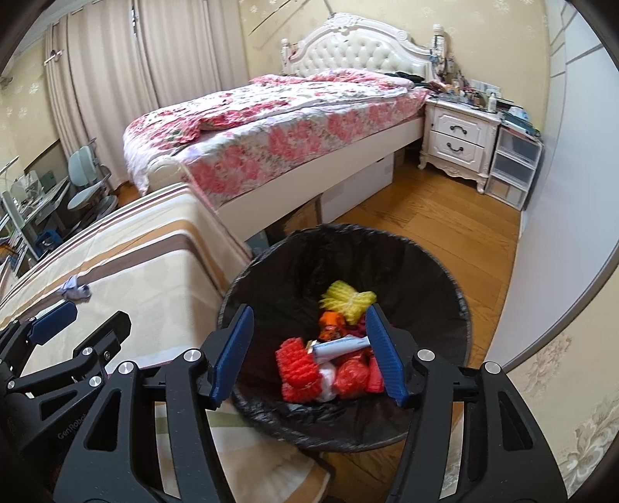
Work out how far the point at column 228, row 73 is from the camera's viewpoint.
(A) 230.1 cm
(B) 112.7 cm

A

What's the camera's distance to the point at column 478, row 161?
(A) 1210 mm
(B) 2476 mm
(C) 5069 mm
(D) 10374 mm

A

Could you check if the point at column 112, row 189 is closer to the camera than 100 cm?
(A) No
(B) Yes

A

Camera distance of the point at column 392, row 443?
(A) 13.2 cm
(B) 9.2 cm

A

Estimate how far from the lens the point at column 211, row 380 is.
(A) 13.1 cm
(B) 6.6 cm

B

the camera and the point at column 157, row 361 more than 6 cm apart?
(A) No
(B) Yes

B

